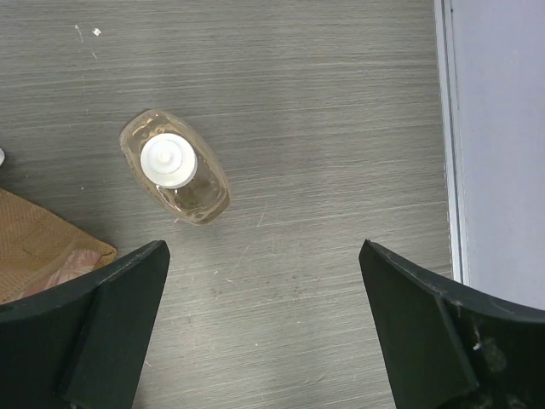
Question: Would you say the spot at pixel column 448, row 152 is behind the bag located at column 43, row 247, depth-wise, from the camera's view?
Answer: Yep

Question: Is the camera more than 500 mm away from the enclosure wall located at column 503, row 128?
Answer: Nope

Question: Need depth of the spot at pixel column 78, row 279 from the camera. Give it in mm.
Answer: 99

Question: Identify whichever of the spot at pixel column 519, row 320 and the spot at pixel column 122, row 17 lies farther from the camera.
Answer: spot at pixel column 122, row 17

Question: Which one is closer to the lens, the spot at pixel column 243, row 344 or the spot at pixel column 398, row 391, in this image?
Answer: spot at pixel column 398, row 391

